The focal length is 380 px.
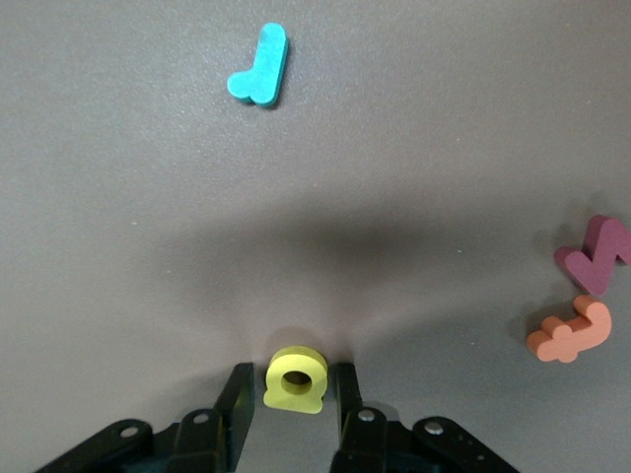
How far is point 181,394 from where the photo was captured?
0.509 ft

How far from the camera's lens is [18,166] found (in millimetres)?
135

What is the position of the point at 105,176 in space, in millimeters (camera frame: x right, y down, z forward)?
(-77, -23, 136)

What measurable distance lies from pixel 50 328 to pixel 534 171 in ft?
0.634

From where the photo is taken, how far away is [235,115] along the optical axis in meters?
0.132

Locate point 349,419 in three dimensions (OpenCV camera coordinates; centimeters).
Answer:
(0.9, 5.4, 11.6)

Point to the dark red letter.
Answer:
(595, 253)

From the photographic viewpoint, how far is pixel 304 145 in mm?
135

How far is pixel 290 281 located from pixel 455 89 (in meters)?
0.090

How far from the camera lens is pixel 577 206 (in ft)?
0.462

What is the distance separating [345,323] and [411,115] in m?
0.081

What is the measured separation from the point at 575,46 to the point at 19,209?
0.205 meters

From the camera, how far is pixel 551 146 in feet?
0.447

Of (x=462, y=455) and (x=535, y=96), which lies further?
(x=535, y=96)

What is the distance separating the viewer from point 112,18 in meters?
0.125

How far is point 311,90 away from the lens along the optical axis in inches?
5.15

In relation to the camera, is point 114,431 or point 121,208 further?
point 121,208

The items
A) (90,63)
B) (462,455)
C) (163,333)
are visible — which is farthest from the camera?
(163,333)
